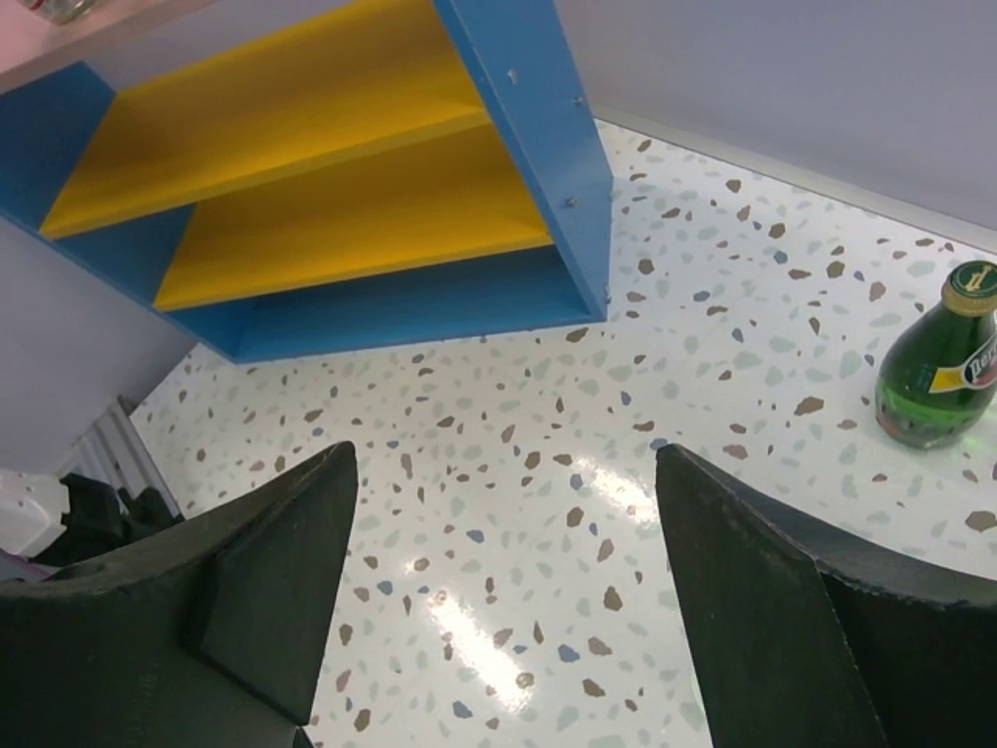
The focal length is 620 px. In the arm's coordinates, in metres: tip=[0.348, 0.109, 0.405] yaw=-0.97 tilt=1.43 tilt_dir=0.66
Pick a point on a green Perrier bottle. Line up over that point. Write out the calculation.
Green Perrier bottle: at (937, 388)
Where the gripper would land: (704, 654)
Error right in the picture ≈ 0.178 m
Error up in the picture ≈ 0.133 m
Picture right, in the arm's axes = (cos(yaw), sin(yaw)) = (cos(-0.97), sin(-0.97)) = (0.565, -0.825)
Picture up, in the arm's axes = (-sin(yaw), cos(yaw)) = (0.825, 0.565)
Move = error right × picture right + error up × picture up = 0.178 × (0.565, -0.825) + 0.133 × (0.825, 0.565) = (0.210, -0.072) m
Target = tip + move = (0.348, 0.109) + (0.210, -0.072) = (0.558, 0.037) m
Distance to move = √(0.210² + (-0.072)²) = 0.222 m
Lined up to begin with (within 0.02 m)? 0.222 ≥ 0.02, so no
